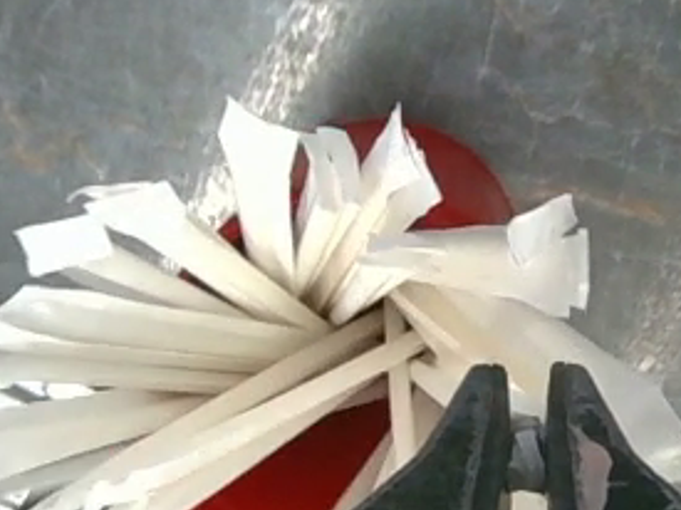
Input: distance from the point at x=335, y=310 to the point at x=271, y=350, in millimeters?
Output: Taking depth into account, the point at x=335, y=310 and the point at x=271, y=350 are 14 millimeters apart.
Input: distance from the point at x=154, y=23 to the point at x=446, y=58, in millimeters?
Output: Taking depth into account, the point at x=154, y=23 and the point at x=446, y=58 are 107 millimeters apart.
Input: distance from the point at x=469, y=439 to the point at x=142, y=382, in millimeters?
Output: Taking depth into account, the point at x=469, y=439 and the point at x=142, y=382 are 108 millimeters apart.
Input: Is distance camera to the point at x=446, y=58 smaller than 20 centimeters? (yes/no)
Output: no
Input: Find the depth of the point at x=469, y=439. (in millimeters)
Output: From where the picture was taken, the point at x=469, y=439 is about 111 millimeters away.
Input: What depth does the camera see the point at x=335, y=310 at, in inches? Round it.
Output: The point at x=335, y=310 lies at roughly 8 inches from the camera.
